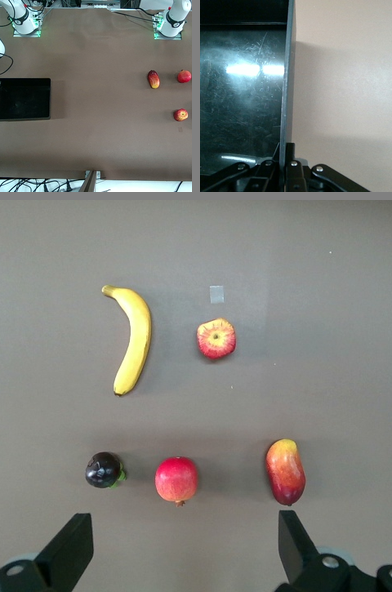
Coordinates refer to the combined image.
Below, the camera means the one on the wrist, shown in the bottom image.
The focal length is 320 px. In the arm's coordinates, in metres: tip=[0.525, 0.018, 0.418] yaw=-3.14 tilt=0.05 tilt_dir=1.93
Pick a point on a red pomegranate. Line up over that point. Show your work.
Red pomegranate: pixel (176, 479)
Spot straight below the gripper: (198, 403)
Gap right in the picture ≈ -0.038 m
Gap up in the picture ≈ -0.120 m
Picture right, in the arm's axes = (cos(yaw), sin(yaw)) = (cos(-3.14), sin(-3.14)) = (-1.000, -0.002)
Picture up, in the arm's axes = (-sin(yaw), cos(yaw)) = (0.002, -1.000)
Move = gap right · picture right + gap up · picture up = -0.038 · (-1.000, -0.002) + (-0.120) · (0.002, -1.000) = (0.038, 0.120) m
Target = tip + move = (0.525, 0.018) + (0.038, 0.120) = (0.563, 0.138) m
Distance to move = √(0.038² + 0.120²) = 0.126 m
Lined up before moving (within 0.02 m)? 0.126 ≥ 0.02, so no
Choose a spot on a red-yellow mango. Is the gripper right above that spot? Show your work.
Red-yellow mango: pixel (286, 471)
Spot straight below the gripper: (198, 403)
Gap right in the picture ≈ 0.154 m
Gap up in the picture ≈ -0.117 m
Picture right, in the arm's axes = (cos(yaw), sin(yaw)) = (cos(-3.14), sin(-3.14)) = (-1.000, -0.002)
Picture up, in the arm's axes = (-sin(yaw), cos(yaw)) = (0.002, -1.000)
Move = gap right · picture right + gap up · picture up = 0.154 · (-1.000, -0.002) + (-0.117) · (0.002, -1.000) = (-0.154, 0.117) m
Target = tip + move = (0.525, 0.018) + (-0.154, 0.117) = (0.371, 0.135) m
Distance to move = √((-0.154)² + 0.117²) = 0.193 m
Lined up (within 0.02 m)? 0.193 ≥ 0.02, so no
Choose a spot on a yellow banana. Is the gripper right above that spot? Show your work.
Yellow banana: pixel (134, 338)
Spot straight below the gripper: (198, 403)
Gap right in the picture ≈ -0.105 m
Gap up in the picture ≈ 0.118 m
Picture right, in the arm's axes = (cos(yaw), sin(yaw)) = (cos(-3.14), sin(-3.14)) = (-1.000, -0.002)
Picture up, in the arm's axes = (-sin(yaw), cos(yaw)) = (0.002, -1.000)
Move = gap right · picture right + gap up · picture up = -0.105 · (-1.000, -0.002) + 0.118 · (0.002, -1.000) = (0.105, -0.118) m
Target = tip + move = (0.525, 0.018) + (0.105, -0.118) = (0.630, -0.100) m
Distance to move = √(0.105² + (-0.118)²) = 0.158 m
Lined up (within 0.02 m)? 0.158 ≥ 0.02, so no
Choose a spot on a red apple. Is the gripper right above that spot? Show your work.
Red apple: pixel (217, 338)
Spot straight below the gripper: (198, 403)
Gap right in the picture ≈ 0.033 m
Gap up in the picture ≈ 0.114 m
Picture right, in the arm's axes = (cos(yaw), sin(yaw)) = (cos(-3.14), sin(-3.14)) = (-1.000, -0.002)
Picture up, in the arm's axes = (-sin(yaw), cos(yaw)) = (0.002, -1.000)
Move = gap right · picture right + gap up · picture up = 0.033 · (-1.000, -0.002) + 0.114 · (0.002, -1.000) = (-0.033, -0.114) m
Target = tip + move = (0.525, 0.018) + (-0.033, -0.114) = (0.492, -0.096) m
Distance to move = √((-0.033)² + (-0.114)²) = 0.119 m
Lined up (within 0.02 m)? 0.119 ≥ 0.02, so no
